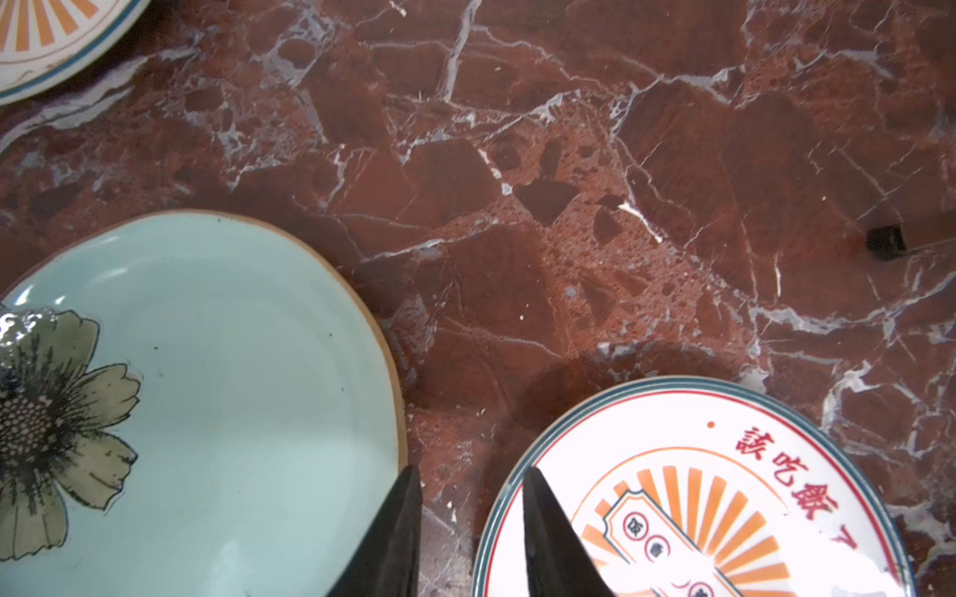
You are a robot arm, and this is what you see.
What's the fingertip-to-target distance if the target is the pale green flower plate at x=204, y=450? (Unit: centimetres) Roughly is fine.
14
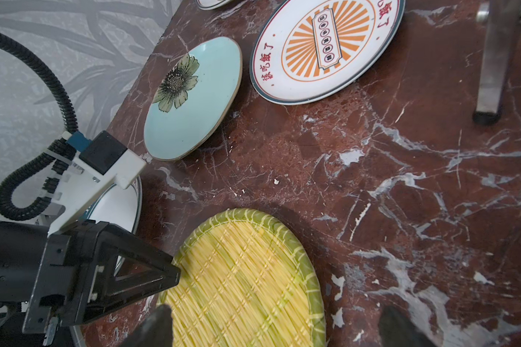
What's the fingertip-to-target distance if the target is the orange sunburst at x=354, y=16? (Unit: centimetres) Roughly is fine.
29
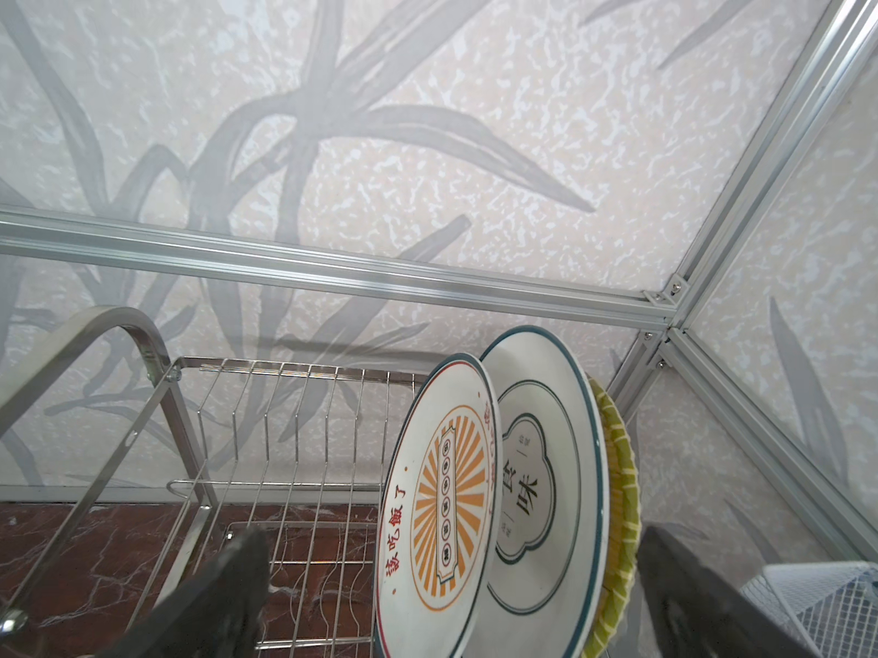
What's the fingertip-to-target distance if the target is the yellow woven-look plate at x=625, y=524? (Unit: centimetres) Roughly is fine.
12
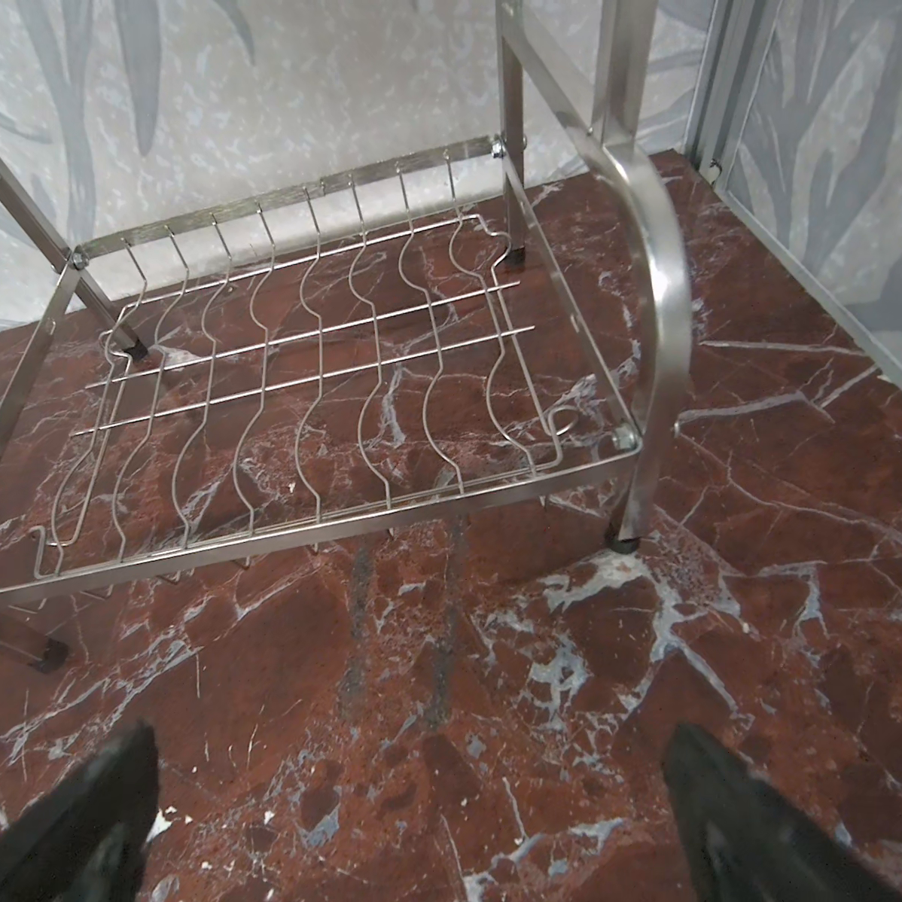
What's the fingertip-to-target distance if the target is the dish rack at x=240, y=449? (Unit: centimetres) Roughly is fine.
27
